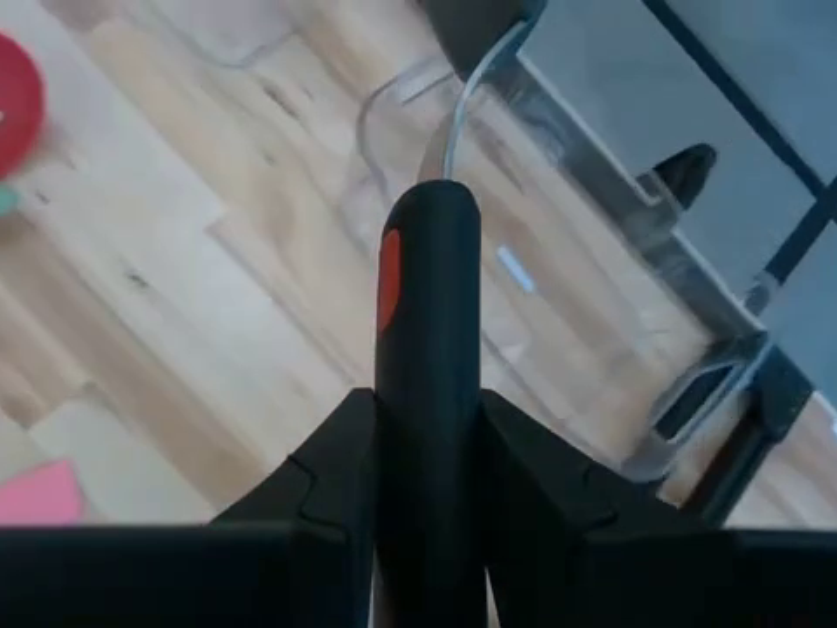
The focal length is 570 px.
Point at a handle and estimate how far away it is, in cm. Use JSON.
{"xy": [429, 543], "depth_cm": 8.4}
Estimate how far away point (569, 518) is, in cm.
5.9
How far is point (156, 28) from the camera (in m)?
0.389
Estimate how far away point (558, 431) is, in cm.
40.8
